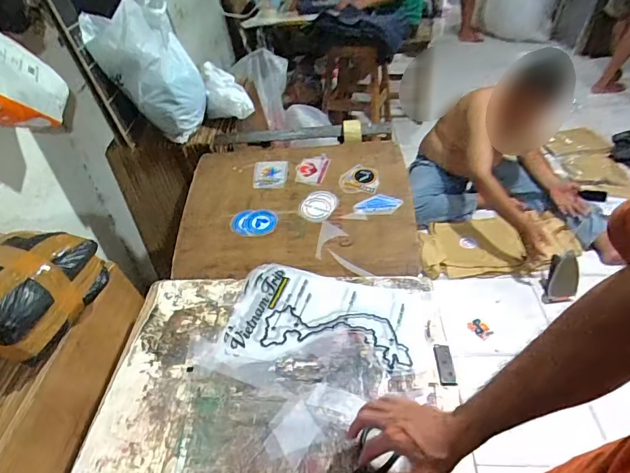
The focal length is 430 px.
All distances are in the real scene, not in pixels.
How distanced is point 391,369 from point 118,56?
3.704 feet

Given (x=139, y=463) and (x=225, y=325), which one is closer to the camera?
(x=139, y=463)

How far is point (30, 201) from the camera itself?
1277mm

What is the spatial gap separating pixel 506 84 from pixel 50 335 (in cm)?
179.2

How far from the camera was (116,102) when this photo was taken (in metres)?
1.29

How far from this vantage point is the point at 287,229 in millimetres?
1043

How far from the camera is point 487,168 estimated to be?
6.578 ft

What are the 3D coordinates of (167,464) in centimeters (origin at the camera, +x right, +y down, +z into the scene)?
(-22.5, 34.8, 62.8)

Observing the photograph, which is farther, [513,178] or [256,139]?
[513,178]

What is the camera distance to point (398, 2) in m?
2.58

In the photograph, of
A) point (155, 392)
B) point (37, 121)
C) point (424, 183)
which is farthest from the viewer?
point (424, 183)

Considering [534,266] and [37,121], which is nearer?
[37,121]

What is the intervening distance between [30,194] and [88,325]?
67.5 cm

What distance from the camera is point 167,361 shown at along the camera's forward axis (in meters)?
0.77

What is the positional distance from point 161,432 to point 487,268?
64.81 inches

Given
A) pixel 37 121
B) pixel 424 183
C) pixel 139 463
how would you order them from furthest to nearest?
pixel 424 183, pixel 37 121, pixel 139 463

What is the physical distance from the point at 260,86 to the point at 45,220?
1294 millimetres

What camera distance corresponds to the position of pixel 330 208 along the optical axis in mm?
1071

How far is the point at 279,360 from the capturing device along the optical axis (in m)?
0.76

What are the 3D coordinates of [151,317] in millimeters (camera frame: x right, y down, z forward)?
(-336, 165, 862)

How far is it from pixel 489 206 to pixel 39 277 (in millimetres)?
2060

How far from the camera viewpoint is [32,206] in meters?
1.28

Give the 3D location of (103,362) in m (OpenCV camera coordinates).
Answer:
(-0.439, 0.262, 0.863)
